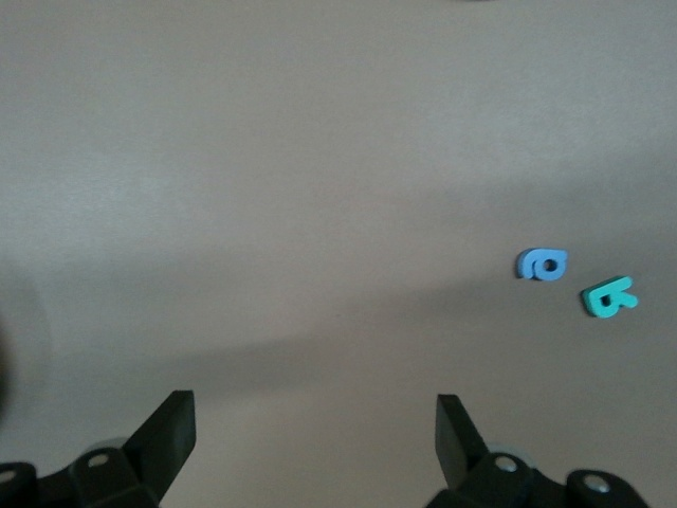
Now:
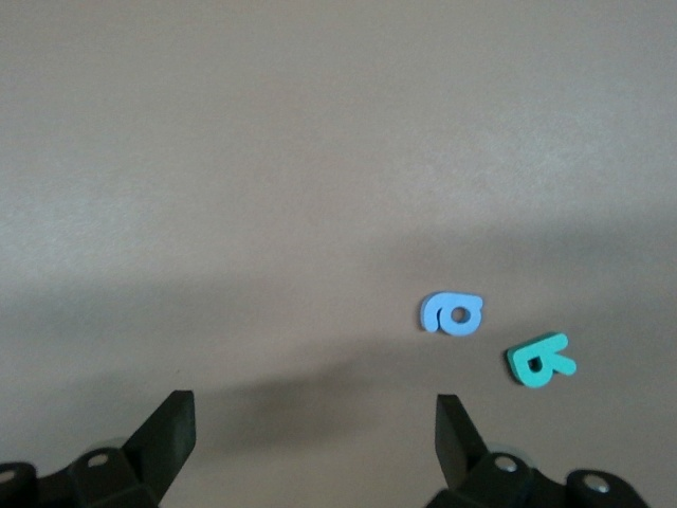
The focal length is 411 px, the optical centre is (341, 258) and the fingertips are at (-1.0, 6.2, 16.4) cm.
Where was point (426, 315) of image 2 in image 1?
[524, 266]
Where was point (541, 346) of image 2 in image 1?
[610, 287]
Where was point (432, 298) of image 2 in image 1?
[528, 254]
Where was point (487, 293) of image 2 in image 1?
[570, 248]
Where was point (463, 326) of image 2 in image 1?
[552, 273]
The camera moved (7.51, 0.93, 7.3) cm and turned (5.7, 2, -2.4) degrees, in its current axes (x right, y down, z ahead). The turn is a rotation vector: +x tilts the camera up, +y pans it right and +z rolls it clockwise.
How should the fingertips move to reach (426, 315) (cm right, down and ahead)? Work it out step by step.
In image 1: (524, 266)
Lens distortion: small
Corrected for the turn = (524, 266) rotated by (-5.7, -2, 2.4) degrees = (507, 314)
Disparity in x = 507 - 426 = 81 px
Pixels from centre = 507 - 341 = 166 px
Depth = (focal length · move right - pixels from centre · move ahead) / disparity = (411 · 7.51 - 166 · 7.3) / 81 = (3086.61 - 1211.8) / 81 = 1874.81 / 81 = 23.1 cm
Right of the camera = (x - centre x) · depth / focal length = (426 - 341) · 23.1 / 411 = 4.8 cm
Down from the camera = (y - centre y) · depth / focal length = (315 - 258) · 23.1 / 411 = 3.2 cm
From the fingertips = (right, down, depth) - fingertips = (4.8, 3.2, 23.1) - (-1.0, 6.2, 16.4) = (5.8, -3.0, 6.7) cm
Would the fingertips close on that exact spot? no
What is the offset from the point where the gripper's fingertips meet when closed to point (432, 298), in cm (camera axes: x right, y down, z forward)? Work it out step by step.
In image 1: (528, 254)
Lens distortion: small
Corrected for the turn = (528, 254) rotated by (-5.7, -2, 2.4) degrees = (511, 302)
Disparity in x = 511 - 432 = 79 px
Pixels from centre = 511 - 341 = 170 px
Depth = (focal length · move right - pixels from centre · move ahead) / disparity = (411 · 7.51 - 170 · 7.3) / 79 = (3086.61 - 1241) / 79 = 1845.61 / 79 = 23.4 cm
Right of the camera = (x - centre x) · depth / focal length = (432 - 341) · 23.4 / 411 = 5.2 cm
Down from the camera = (y - centre y) · depth / focal length = (298 - 258) · 23.4 / 411 = 2.3 cm
From the fingertips = (right, down, depth) - fingertips = (5.2, 2.3, 23.4) - (-1.0, 6.2, 16.4) = (6.2, -3.9, 7.0) cm
Would the fingertips close on that exact spot? no
